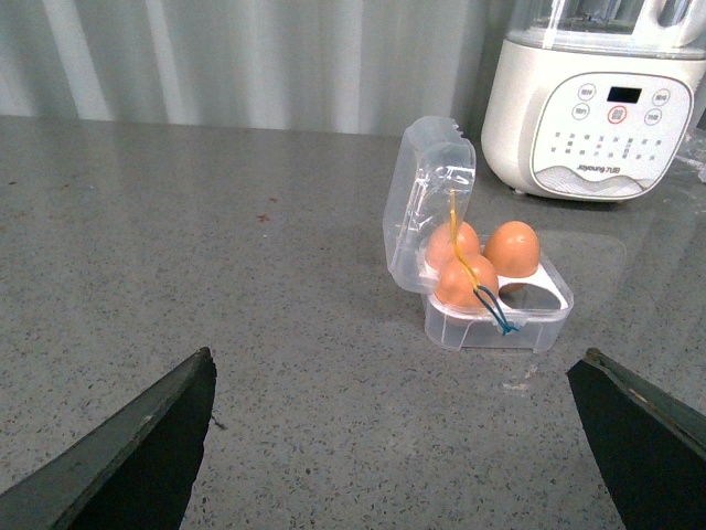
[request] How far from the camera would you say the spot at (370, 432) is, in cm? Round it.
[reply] 25 centimetres.
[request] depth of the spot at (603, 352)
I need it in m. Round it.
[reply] 0.31 metres.
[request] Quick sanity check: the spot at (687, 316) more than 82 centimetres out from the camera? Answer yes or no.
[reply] No.
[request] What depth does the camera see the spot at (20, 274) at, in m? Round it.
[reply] 0.36 metres.
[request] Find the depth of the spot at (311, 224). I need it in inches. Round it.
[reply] 18 inches.
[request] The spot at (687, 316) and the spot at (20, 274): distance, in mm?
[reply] 548 millimetres.
